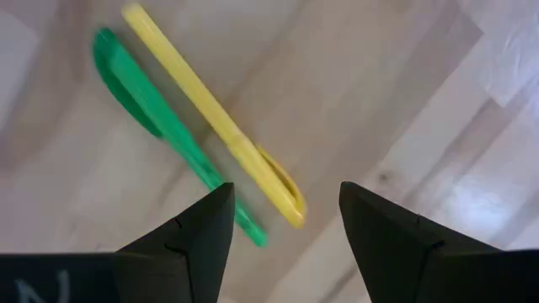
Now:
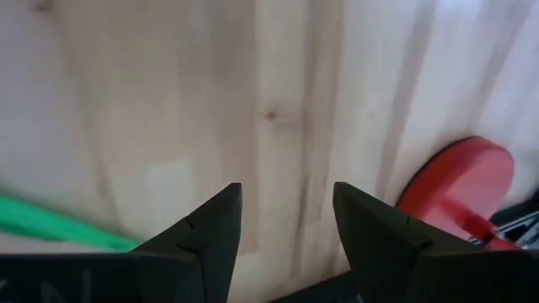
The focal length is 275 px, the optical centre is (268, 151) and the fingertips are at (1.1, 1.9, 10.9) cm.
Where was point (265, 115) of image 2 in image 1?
[379, 175]
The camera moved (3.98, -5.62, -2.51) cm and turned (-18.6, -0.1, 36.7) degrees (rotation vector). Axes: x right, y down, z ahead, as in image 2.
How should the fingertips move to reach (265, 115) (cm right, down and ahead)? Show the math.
In image 1: (379, 175)
Lens distortion: small
Without the rotation = (379, 175) rotated by (18.6, 0.1, -36.7) degrees = (350, 13)
Shift in y = 13 - 115 = -102 px
Pixels from centre = 13 - 151 = -138 px
Depth = (focal length * move down - pixels from centre * move ahead) / shift = (275 * (-5.62) - (-138) * (-2.51)) / (-102) = (-1545.5 - 346.38) / (-102) = -1891.88 / (-102) = 18.5 cm
Right of the camera = (x - centre x) * depth / focal length = (265 - 268) * 18.5 / 275 = -0.2 cm
Down from the camera = (y - centre y) * depth / focal length = (115 - 151) * 18.5 / 275 = -2.4 cm
From the fingertips = (right, down, depth) - fingertips = (-0.2, -2.4, 18.5) - (1.1, 1.9, 10.9) = (-1.3, -4.3, 7.6) cm
Between the fingers? no
